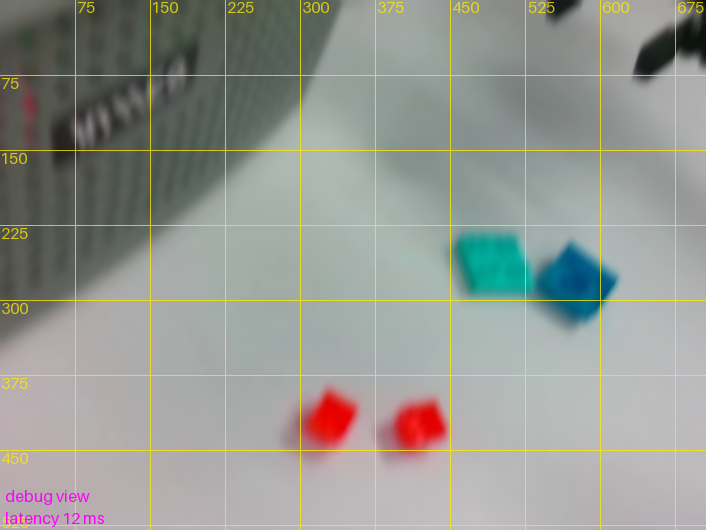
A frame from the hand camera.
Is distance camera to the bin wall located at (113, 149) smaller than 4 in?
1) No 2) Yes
1
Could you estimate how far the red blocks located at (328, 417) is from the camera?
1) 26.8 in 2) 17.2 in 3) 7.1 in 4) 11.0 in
4
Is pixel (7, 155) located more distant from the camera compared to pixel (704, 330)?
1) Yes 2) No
2
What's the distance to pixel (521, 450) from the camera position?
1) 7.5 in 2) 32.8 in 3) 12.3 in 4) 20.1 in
3
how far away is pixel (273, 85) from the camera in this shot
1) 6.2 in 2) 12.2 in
2
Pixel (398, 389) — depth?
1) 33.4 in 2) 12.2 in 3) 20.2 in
2
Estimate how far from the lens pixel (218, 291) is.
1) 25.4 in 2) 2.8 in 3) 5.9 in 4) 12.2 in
4
